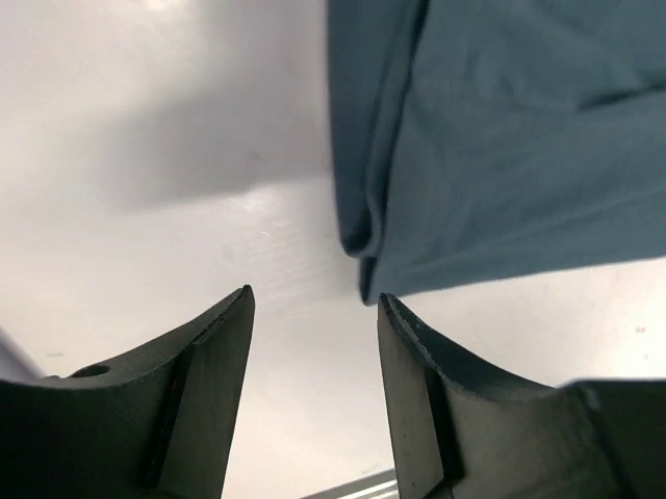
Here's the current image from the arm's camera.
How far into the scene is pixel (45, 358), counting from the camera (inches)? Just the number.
9
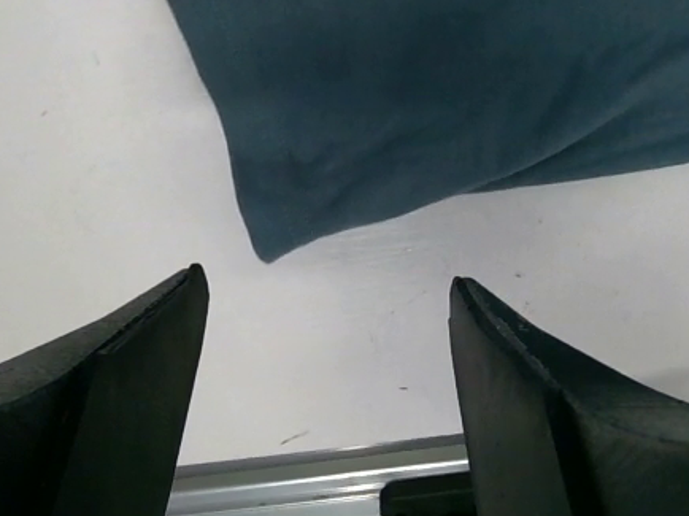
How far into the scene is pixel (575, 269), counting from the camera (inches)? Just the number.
10
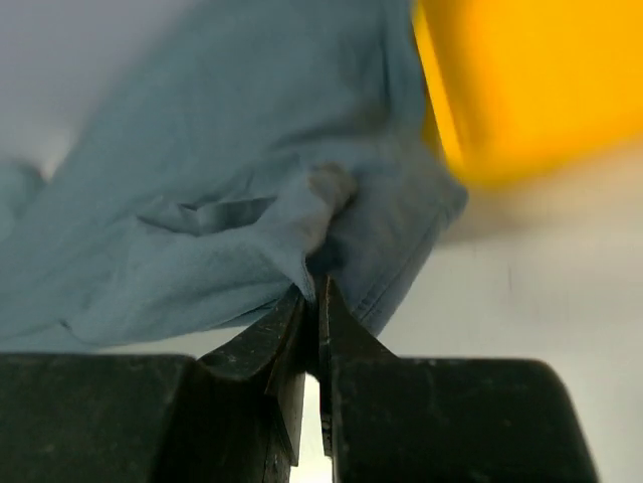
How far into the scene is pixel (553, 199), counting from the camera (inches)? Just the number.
12
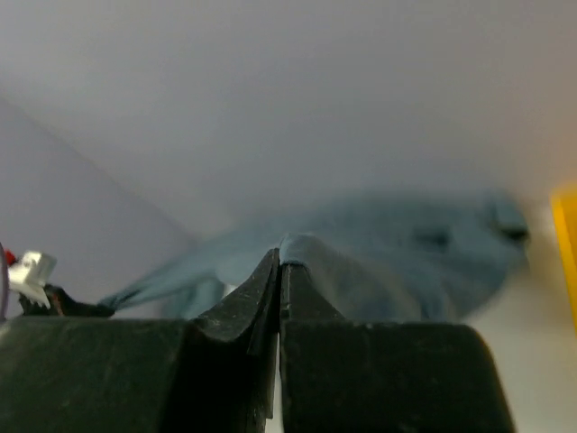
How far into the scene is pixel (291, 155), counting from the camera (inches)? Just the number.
22
